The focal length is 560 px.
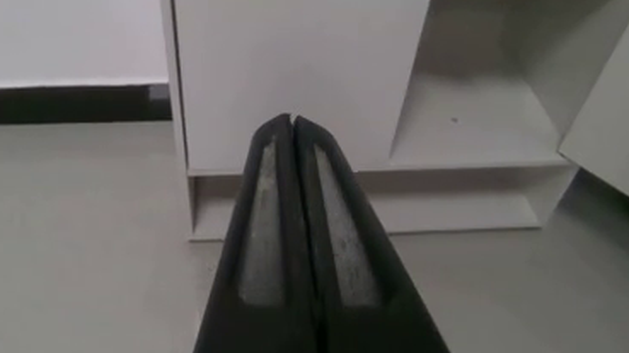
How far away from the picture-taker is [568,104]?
0.841m

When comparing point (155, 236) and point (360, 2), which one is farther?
point (155, 236)

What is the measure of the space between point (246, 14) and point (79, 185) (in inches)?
19.36

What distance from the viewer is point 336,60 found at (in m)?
0.639

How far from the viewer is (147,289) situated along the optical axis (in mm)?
789

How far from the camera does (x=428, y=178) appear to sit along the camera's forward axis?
3.135ft

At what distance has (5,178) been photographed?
2.911 ft

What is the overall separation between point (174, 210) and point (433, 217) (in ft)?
1.348

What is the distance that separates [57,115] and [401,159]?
2.034 ft

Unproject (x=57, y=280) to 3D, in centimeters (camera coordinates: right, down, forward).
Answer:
(-37.5, 15.2, 77.7)

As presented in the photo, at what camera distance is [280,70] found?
634mm

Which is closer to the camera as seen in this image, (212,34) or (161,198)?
(212,34)

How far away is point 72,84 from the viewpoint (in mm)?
942

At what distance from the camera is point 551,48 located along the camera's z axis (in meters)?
0.880

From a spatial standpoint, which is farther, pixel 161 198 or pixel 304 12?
pixel 161 198

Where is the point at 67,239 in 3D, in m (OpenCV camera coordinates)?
(-0.381, 0.097, 0.824)

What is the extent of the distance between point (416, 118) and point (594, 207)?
0.370 metres

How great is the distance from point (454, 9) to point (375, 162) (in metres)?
0.386

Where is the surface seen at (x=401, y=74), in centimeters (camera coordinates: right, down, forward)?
(9.9, -12.0, 66.7)

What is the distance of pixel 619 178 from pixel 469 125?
20.4 cm

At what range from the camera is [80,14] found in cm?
85.9
